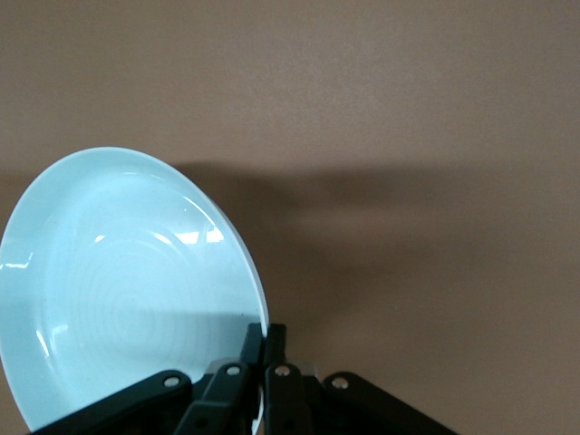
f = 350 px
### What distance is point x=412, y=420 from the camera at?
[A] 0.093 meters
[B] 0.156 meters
[A]

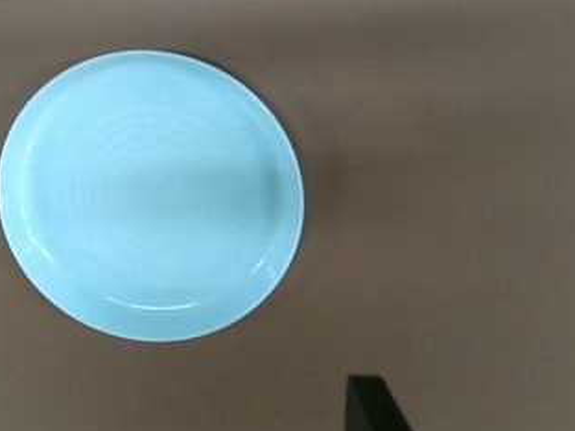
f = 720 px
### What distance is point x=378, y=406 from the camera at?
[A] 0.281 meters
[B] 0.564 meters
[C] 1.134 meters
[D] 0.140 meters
[D]

